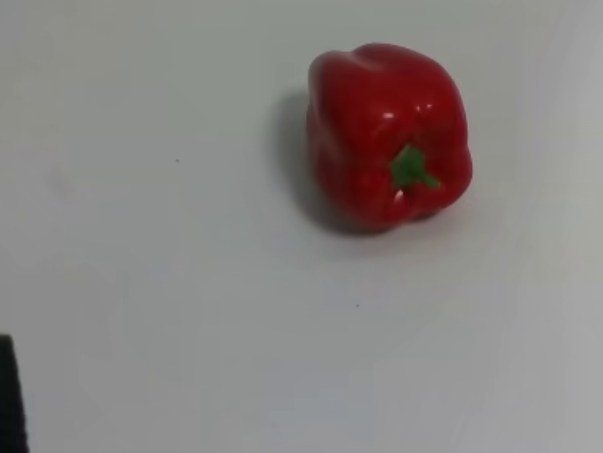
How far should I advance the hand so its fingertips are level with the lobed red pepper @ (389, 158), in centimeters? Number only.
29.0
